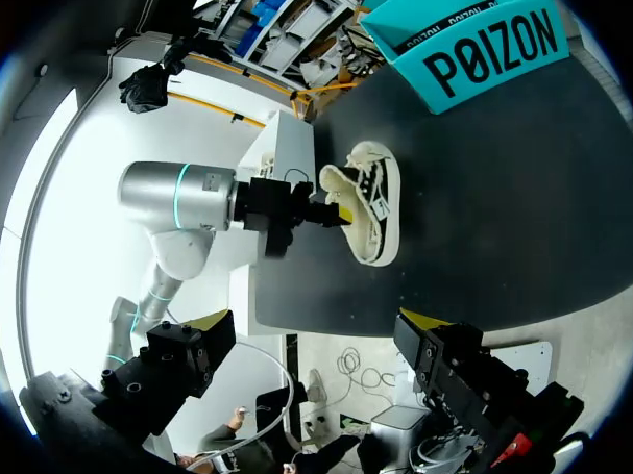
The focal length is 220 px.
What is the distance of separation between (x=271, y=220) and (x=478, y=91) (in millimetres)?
436

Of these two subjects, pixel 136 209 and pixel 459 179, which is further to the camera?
pixel 459 179

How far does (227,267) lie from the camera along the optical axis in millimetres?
1609

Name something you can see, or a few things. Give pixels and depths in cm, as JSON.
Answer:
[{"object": "shoe", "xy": [375, 203], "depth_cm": 36.1}]

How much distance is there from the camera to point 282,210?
0.303 metres

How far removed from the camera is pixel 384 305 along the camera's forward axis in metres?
0.376

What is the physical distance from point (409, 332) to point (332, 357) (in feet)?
5.190

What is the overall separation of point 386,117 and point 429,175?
0.667 feet

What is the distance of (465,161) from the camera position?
28.9 centimetres

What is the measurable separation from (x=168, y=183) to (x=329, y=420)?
6.138 ft

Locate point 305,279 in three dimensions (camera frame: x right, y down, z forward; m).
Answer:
(-0.031, 0.115, 0.586)

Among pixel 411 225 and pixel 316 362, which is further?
pixel 316 362

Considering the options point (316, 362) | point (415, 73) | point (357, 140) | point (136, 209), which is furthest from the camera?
point (316, 362)

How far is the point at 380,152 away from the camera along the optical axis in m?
0.396

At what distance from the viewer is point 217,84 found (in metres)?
1.626

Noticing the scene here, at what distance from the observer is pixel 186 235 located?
0.291m

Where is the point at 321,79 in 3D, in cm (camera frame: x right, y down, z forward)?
(5.9, -180.4, 206.1)

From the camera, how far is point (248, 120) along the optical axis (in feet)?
4.733
